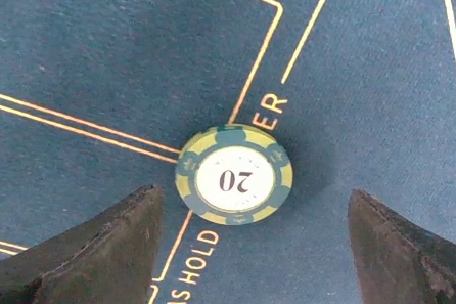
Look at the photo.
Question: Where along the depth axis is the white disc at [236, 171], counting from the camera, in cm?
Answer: Looking through the camera, the white disc at [236, 171] is about 15.2 cm away.

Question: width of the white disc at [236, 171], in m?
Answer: A grasp on the white disc at [236, 171] requires a jaw opening of about 0.027 m.

